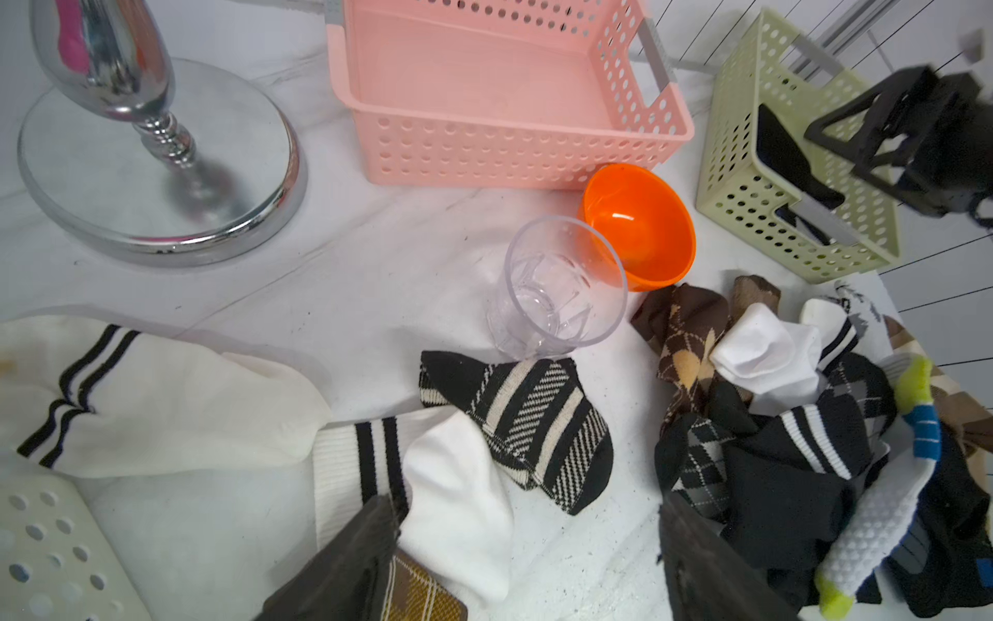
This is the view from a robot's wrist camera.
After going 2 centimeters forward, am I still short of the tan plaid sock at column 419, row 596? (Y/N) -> Y
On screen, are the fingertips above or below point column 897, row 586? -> above
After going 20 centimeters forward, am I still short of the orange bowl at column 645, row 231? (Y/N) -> Y
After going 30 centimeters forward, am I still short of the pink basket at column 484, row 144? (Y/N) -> N
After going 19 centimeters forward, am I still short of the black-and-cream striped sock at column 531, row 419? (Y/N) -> N
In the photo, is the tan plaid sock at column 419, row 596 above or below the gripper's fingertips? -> below
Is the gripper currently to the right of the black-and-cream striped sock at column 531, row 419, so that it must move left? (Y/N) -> N
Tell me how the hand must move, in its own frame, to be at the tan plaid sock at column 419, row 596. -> 5.0 centimeters to the left; 12.0 centimeters down; 3.8 centimeters forward
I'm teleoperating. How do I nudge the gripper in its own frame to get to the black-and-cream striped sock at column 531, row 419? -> 1.3 centimeters to the right; 8.5 centimeters down; 12.3 centimeters forward
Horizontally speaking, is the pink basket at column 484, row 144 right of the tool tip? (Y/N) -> N
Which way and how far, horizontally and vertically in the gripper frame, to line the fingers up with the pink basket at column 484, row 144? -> 2.1 centimeters to the left; 7.4 centimeters up
